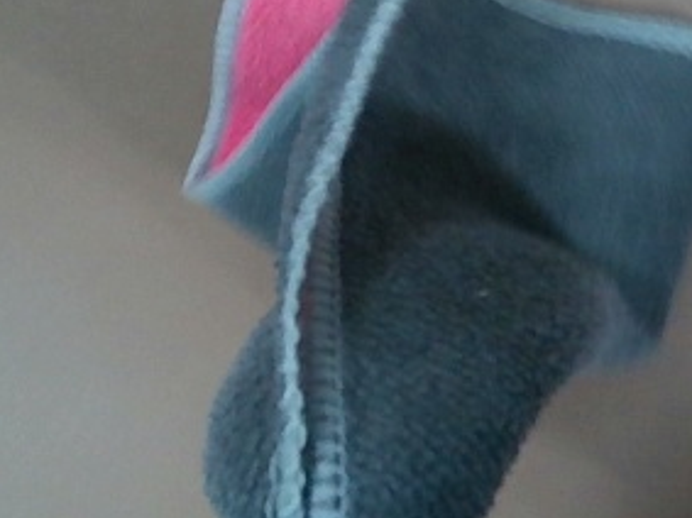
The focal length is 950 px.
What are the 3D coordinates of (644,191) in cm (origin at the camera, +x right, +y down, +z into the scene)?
(7.6, -1.7, 23.4)

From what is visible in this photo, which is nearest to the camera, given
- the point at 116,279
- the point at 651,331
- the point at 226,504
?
the point at 226,504

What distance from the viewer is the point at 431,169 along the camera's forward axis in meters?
0.207

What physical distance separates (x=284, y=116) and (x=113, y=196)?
6.9cm

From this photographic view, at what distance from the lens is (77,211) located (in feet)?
0.969

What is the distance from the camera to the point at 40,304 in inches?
12.33

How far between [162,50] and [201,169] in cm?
3.5

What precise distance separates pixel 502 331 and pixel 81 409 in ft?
0.716

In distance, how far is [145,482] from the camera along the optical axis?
32.7 cm

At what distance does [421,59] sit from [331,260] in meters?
0.099

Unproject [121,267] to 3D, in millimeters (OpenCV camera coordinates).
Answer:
(-68, 2, 298)

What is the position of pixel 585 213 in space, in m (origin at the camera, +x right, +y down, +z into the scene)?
(0.061, -0.012, 0.238)

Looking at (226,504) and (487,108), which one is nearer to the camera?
(226,504)

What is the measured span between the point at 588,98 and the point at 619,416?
0.302ft

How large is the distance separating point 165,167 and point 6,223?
61 millimetres

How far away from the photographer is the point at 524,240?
163 millimetres

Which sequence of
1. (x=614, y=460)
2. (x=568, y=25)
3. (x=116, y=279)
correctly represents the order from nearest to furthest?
(x=568, y=25), (x=614, y=460), (x=116, y=279)

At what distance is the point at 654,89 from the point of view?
0.226m

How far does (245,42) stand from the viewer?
0.249 m

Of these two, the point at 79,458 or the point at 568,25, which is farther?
the point at 79,458

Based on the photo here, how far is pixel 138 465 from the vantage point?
325mm

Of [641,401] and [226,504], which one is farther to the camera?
[641,401]

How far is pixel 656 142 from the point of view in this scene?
0.754ft
